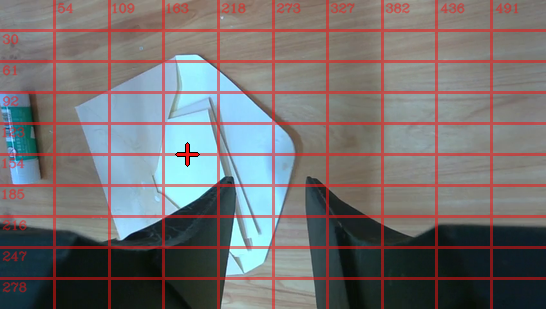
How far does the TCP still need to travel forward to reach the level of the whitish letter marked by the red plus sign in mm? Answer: 45 millimetres
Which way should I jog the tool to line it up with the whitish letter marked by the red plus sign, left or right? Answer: Left
